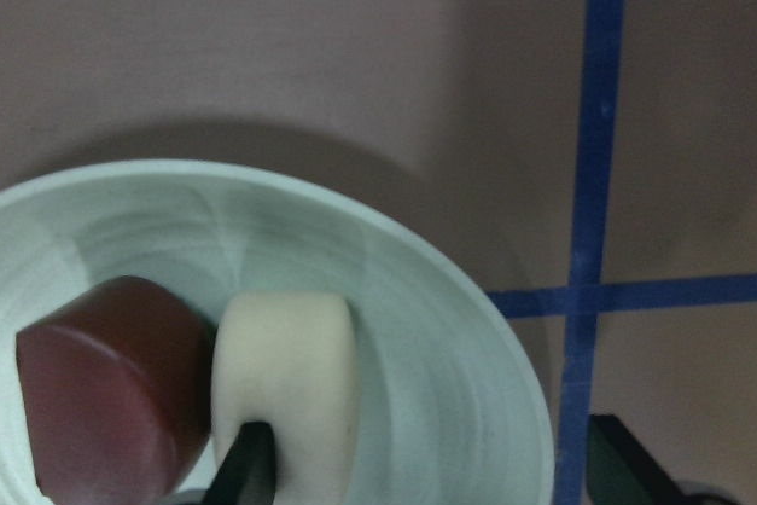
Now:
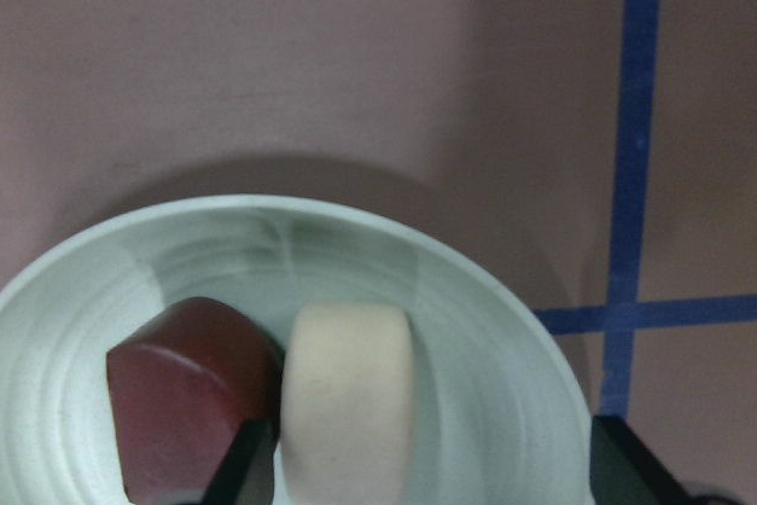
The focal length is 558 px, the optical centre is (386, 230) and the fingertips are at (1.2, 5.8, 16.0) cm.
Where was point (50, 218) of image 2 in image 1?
out of view
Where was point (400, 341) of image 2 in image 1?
[338, 332]
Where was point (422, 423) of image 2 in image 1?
[369, 412]
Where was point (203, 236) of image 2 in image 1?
[128, 208]
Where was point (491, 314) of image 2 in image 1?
[446, 297]
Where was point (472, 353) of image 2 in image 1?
[425, 337]
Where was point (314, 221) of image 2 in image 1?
[249, 193]
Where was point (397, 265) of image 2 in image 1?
[344, 241]
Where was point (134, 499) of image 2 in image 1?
[47, 492]
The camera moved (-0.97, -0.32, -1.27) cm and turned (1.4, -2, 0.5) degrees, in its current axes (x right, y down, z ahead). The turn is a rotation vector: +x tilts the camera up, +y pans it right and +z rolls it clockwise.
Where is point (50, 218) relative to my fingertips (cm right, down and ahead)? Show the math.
Match in image 1: out of view, so can't triangulate
Estimated depth ~ 17.0 cm
Right of the camera = (x - centre x) * depth / focal length = (50 - 386) * 17.0 / 558 = -10.2 cm
Down from the camera = (y - centre y) * depth / focal length = (218 - 230) * 17.0 / 558 = -0.4 cm
Offset = (right, down, depth) - fingertips = (-10.2, -0.4, 17.0) - (1.2, 5.8, 16.0) = (-11.4, -6.2, 1.0) cm
Between the fingers? no
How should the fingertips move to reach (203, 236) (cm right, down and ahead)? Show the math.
Match in image 1: (128, 208)
Lens distortion: small
Without the rotation = (128, 208) rotated by (-1.4, 2, -0.5) degrees = (151, 224)
Parallax in x = 151 - 203 = -52 px
Pixels from centre = 151 - 386 = -235 px
Depth = (focal length * move right - pixels from centre * move ahead) / parallax = (558 * (-0.97) - (-235) * (-1.27)) / (-52) = (-541.26 - 298.45) / (-52) = -839.71 / (-52) = 16.1 cm
Right of the camera = (x - centre x) * depth / focal length = (203 - 386) * 16.1 / 558 = -5.3 cm
Down from the camera = (y - centre y) * depth / focal length = (236 - 230) * 16.1 / 558 = 0.2 cm
Offset = (right, down, depth) - fingertips = (-5.3, 0.2, 16.1) - (1.2, 5.8, 16.0) = (-6.5, -5.6, 0.1) cm
Between the fingers? no
